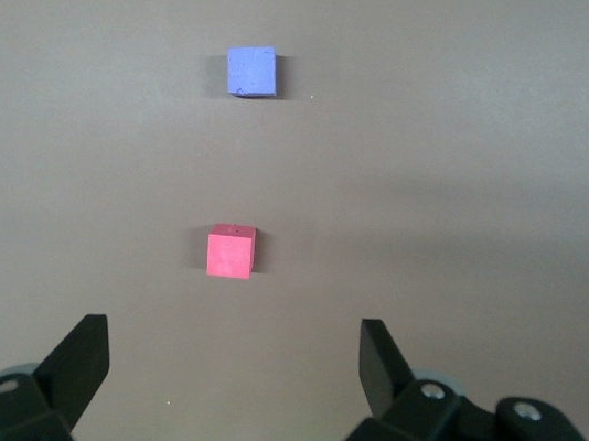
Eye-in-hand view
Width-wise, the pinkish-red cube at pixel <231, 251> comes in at 6.5 cm.
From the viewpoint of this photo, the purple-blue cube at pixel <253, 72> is 55.2 cm away.
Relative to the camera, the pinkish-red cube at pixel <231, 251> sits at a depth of 58.6 cm.
